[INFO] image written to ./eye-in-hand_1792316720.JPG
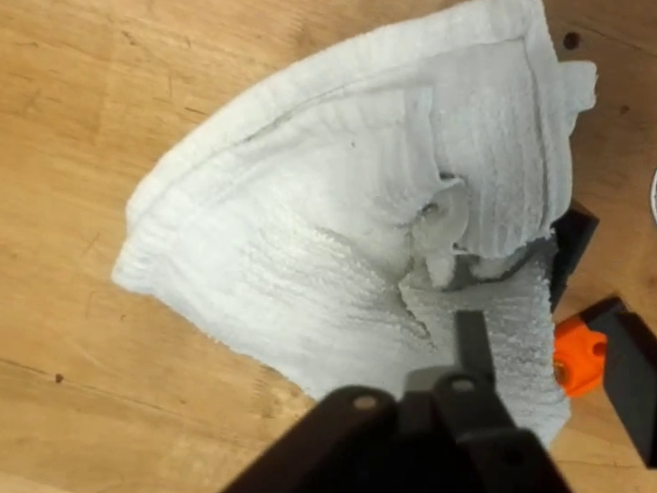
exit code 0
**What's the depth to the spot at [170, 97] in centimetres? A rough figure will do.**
39

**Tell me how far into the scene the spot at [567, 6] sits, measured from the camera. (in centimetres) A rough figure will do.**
35

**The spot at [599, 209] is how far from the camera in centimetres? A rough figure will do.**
37

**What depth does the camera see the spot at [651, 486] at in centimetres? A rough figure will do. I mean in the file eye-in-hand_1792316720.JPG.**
41

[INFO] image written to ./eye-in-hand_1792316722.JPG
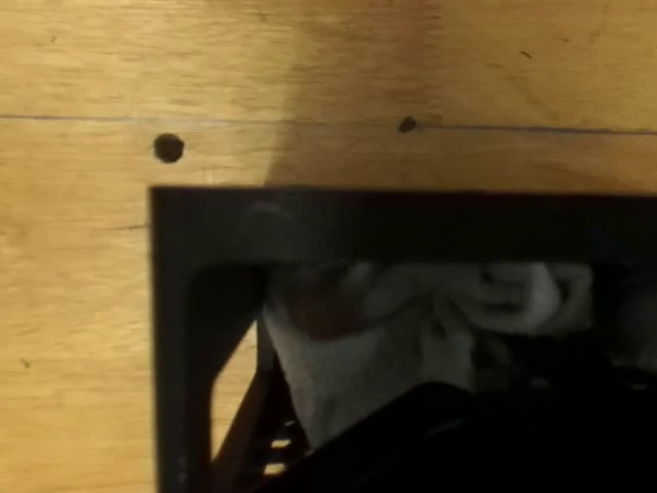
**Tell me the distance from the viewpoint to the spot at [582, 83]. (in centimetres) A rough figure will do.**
22

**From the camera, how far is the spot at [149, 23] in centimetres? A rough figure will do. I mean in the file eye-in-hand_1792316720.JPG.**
39

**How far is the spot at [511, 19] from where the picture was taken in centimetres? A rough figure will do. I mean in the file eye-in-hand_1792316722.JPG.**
22

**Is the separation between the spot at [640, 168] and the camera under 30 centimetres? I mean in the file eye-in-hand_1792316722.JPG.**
yep

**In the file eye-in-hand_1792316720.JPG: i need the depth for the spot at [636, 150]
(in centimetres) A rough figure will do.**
36

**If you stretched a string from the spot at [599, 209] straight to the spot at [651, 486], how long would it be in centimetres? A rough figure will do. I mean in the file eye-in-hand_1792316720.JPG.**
19

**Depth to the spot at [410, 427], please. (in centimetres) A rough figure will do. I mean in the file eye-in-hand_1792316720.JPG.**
12

